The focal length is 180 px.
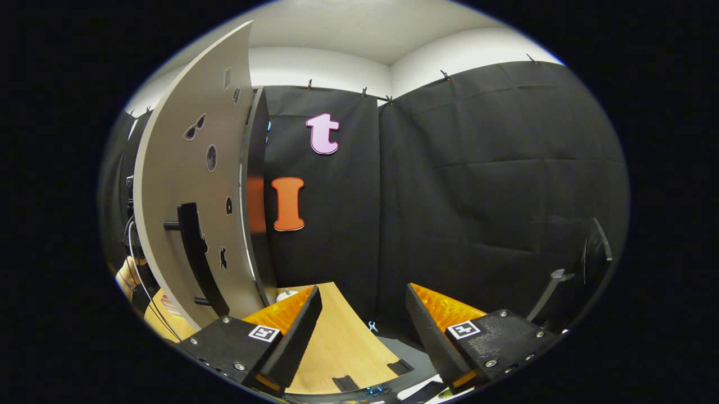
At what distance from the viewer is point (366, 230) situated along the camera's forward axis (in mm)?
469

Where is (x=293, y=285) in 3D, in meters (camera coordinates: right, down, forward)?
(-0.175, 0.235, 0.399)

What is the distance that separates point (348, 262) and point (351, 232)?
0.326ft

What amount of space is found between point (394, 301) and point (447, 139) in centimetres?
50.4

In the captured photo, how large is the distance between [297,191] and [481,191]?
369mm

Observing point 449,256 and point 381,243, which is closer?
point 449,256

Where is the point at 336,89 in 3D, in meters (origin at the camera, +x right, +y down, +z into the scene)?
(-0.066, -0.356, 0.382)

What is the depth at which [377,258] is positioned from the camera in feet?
1.63

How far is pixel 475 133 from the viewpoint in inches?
9.68

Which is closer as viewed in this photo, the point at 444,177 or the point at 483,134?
the point at 483,134

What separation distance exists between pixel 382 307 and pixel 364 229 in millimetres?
315

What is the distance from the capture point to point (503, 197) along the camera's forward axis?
8.60 inches

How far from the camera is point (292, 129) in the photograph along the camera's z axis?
355 mm

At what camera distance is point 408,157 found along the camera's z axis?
0.40 meters

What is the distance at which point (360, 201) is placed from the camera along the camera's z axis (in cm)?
45.2

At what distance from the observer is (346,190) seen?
43.4cm
